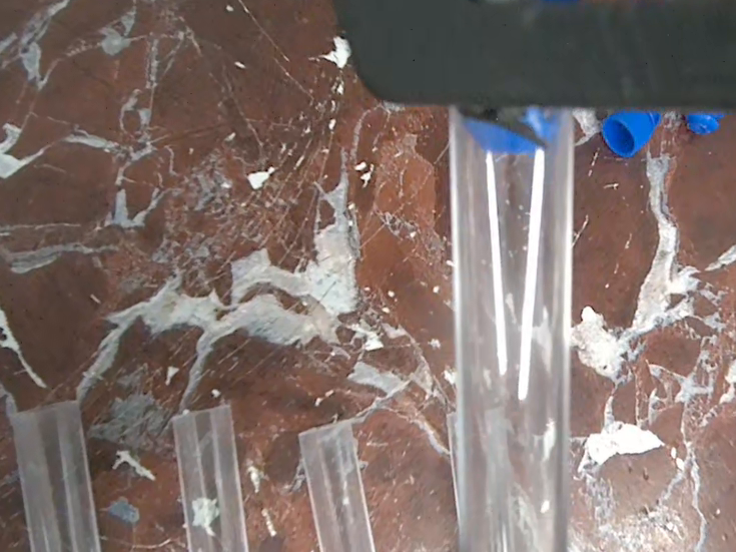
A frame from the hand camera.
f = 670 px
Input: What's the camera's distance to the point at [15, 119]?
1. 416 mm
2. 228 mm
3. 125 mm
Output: 2
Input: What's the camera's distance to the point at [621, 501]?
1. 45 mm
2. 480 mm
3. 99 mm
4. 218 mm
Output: 4
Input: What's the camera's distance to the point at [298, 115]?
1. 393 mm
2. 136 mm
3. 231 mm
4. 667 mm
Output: 3
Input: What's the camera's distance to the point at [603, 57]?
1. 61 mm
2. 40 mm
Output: 1
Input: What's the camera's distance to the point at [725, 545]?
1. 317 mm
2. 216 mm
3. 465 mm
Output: 2
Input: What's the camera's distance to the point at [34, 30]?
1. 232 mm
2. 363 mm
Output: 1
